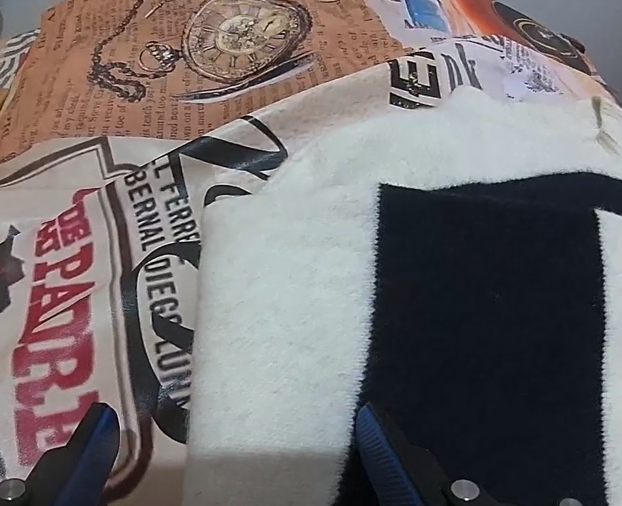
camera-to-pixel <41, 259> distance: 185 mm
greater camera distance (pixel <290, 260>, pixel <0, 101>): pixel <0, 101>
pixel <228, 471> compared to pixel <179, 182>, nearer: pixel <228, 471>
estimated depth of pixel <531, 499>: 95 mm
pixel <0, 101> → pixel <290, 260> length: 489 mm
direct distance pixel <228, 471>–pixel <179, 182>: 163 mm
